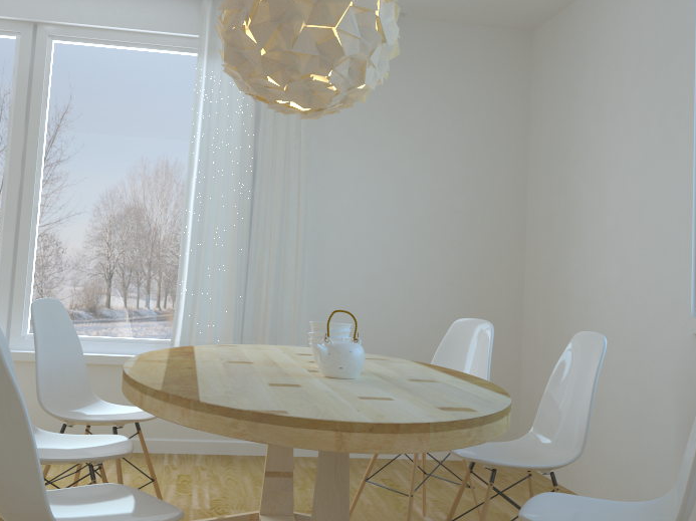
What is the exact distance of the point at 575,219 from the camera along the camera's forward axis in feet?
16.1

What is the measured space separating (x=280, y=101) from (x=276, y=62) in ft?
0.76

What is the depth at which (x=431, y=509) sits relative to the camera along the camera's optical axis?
167 inches

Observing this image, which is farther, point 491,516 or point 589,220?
point 589,220

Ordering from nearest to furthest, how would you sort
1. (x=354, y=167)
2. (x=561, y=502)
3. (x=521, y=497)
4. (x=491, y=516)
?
1. (x=561, y=502)
2. (x=491, y=516)
3. (x=521, y=497)
4. (x=354, y=167)

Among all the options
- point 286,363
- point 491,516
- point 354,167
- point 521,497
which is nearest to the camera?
point 286,363

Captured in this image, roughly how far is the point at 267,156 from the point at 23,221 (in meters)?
1.46

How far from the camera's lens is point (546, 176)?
17.4 feet

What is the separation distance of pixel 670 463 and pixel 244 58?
8.18 ft

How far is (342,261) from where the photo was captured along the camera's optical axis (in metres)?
5.39

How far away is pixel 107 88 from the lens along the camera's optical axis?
525 centimetres

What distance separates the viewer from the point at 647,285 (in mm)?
4112

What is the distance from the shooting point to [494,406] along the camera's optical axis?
2.34m

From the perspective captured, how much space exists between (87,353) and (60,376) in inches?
62.6

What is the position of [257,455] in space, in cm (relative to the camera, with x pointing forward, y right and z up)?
(527, -53, -113)

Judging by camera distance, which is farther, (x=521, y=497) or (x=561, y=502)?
(x=521, y=497)

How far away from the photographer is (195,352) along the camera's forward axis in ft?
11.3

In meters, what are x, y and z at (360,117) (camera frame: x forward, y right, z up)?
(5.42, 0.07, 0.88)

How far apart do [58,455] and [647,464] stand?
2.59m

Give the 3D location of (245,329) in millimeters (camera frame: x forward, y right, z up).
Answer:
(5181, -594, -399)

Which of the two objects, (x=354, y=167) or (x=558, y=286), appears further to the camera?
(x=354, y=167)

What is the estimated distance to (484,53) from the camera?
558 centimetres

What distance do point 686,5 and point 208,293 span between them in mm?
2931
